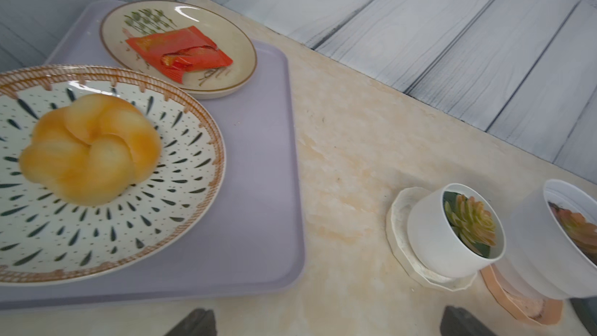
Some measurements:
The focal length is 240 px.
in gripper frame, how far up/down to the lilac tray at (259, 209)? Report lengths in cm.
Down: 6.1cm.
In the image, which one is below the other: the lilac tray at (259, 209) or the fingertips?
The fingertips.
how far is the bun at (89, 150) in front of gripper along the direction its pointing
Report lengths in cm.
13.0cm.
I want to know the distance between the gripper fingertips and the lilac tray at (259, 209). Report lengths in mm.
183mm.
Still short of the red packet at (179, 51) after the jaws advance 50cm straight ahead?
No.
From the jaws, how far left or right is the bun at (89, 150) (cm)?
Left: 19.5cm.
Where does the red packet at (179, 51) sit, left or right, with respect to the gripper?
Left.
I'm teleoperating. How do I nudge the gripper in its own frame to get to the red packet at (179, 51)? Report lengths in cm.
Left: 18.8cm; up: 8.2cm; forward: 29.6cm.
